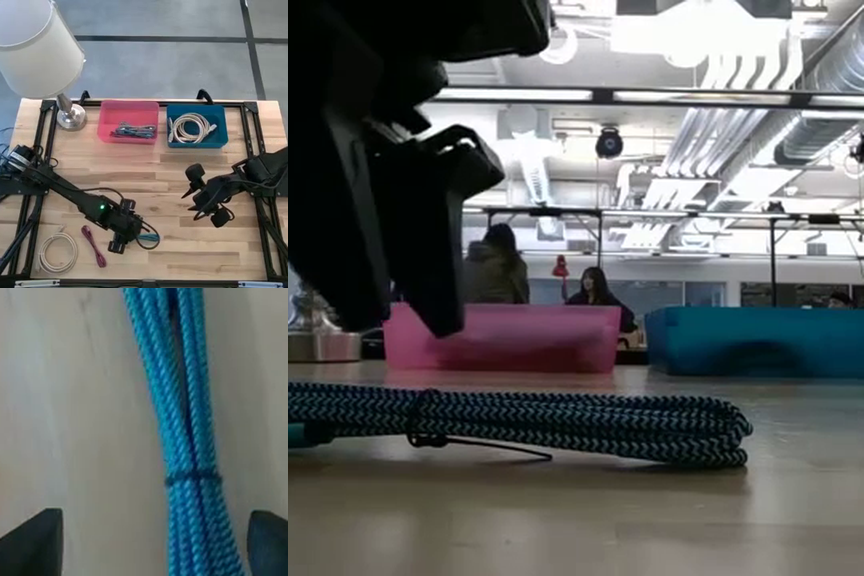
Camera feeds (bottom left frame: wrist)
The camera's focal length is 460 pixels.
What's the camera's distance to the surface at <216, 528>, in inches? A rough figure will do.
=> The depth is 5 inches.
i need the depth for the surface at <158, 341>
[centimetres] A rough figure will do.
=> Approximately 13 centimetres.
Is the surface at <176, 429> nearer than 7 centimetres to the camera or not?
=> no
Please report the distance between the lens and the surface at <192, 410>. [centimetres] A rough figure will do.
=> It's 13 centimetres away.
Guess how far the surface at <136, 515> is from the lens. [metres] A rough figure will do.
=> It's about 0.14 metres away.
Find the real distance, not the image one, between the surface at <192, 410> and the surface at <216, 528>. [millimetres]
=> Straight line: 34 millimetres.
